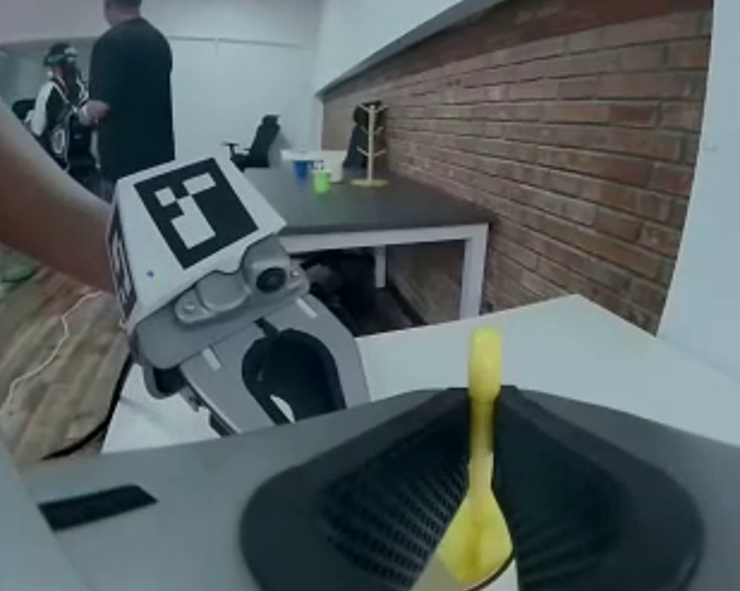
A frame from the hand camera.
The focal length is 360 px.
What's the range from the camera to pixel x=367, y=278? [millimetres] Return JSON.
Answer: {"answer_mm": 2412}
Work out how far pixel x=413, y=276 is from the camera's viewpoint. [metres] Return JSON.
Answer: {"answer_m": 1.828}
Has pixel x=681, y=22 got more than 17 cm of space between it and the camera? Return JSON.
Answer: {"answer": true}
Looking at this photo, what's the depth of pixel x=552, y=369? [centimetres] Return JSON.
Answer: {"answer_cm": 36.8}
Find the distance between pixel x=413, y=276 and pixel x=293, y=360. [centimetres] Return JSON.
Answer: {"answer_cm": 161.4}
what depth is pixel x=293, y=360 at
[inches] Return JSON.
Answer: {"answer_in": 9.5}
